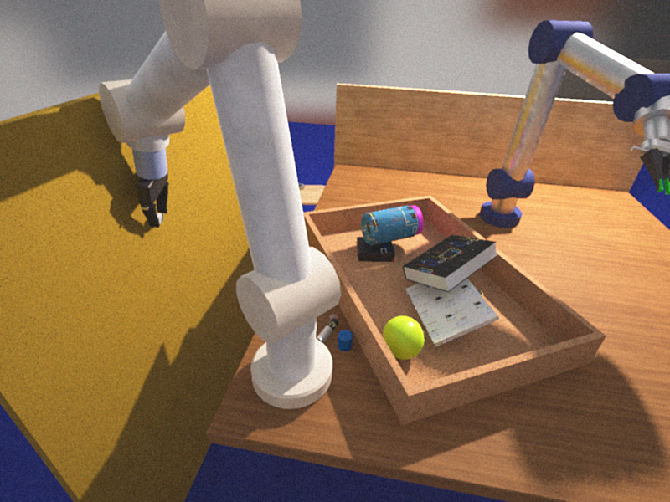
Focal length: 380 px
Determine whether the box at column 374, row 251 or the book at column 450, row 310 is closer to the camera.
the book
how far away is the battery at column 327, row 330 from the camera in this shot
75.2 centimetres
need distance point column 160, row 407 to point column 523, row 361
97.6 centimetres
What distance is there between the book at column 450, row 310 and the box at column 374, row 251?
27.1 centimetres
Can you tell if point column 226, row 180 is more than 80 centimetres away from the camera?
yep
